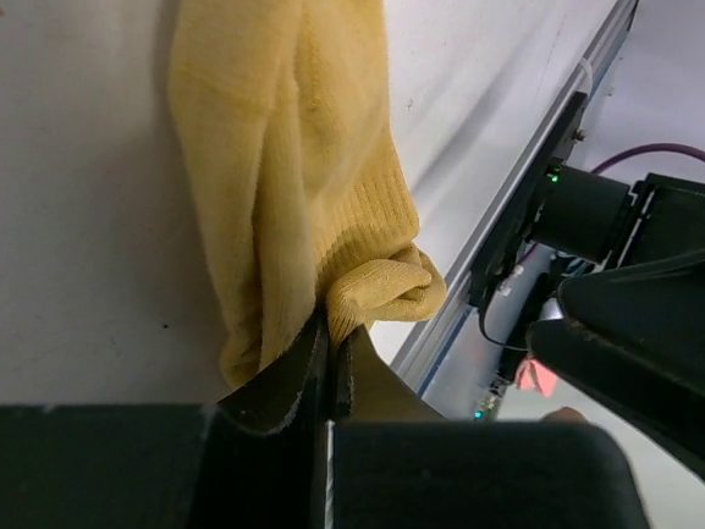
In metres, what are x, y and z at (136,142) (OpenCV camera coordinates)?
(-0.035, -0.020, 0.078)

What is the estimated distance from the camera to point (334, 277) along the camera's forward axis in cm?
13.8

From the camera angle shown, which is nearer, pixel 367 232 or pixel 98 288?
pixel 98 288

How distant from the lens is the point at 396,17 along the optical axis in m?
0.127

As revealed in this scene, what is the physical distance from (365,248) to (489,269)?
20.4 cm

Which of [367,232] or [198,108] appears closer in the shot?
[198,108]

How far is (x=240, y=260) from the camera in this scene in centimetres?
9.2

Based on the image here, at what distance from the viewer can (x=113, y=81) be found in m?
0.071

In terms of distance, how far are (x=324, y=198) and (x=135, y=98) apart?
1.87 inches

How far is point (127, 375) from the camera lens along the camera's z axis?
3.80 inches

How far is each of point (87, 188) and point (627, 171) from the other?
0.700 metres

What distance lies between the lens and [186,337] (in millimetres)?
107

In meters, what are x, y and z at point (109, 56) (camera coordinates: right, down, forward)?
(-0.035, -0.030, 0.069)

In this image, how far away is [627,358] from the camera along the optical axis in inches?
6.15

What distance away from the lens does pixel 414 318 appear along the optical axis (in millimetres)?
156

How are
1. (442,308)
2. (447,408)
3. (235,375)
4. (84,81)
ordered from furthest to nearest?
(447,408) → (442,308) → (235,375) → (84,81)

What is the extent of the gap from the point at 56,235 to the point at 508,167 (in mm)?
284

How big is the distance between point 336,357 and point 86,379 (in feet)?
0.163

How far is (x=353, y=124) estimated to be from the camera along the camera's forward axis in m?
0.097

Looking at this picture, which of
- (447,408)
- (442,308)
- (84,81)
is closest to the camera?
(84,81)

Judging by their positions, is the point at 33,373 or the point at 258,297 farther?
the point at 258,297

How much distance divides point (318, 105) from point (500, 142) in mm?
203

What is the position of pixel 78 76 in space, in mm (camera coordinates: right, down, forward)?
(-38, -26, 67)
